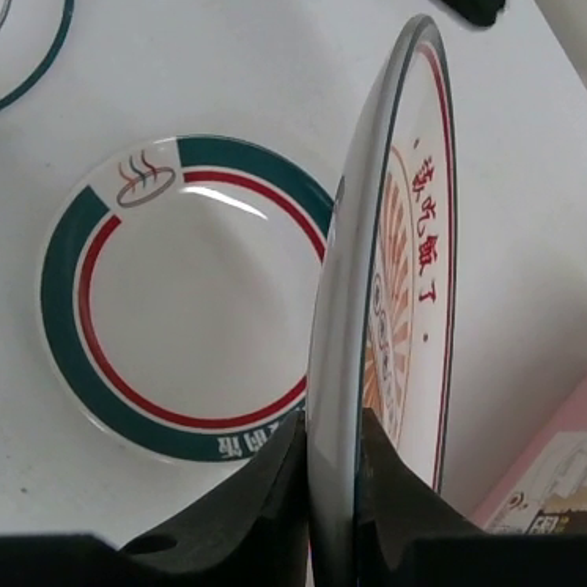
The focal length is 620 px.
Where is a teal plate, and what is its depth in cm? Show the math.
Location: (188, 309)
Opposite edges: (154, 452), (201, 135)
Apparent size = sqrt((201 - 154)^2 + (452 - 135)^2) = 320 px
True size ≈ 17.4 cm
Depth = focal length * true size / apparent size = 620 * 17.4 / 320 = 33.7 cm
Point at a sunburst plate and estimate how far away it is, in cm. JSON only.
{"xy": [400, 309], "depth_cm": 21.0}
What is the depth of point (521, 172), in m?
0.455
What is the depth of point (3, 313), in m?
0.301
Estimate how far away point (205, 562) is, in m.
0.062
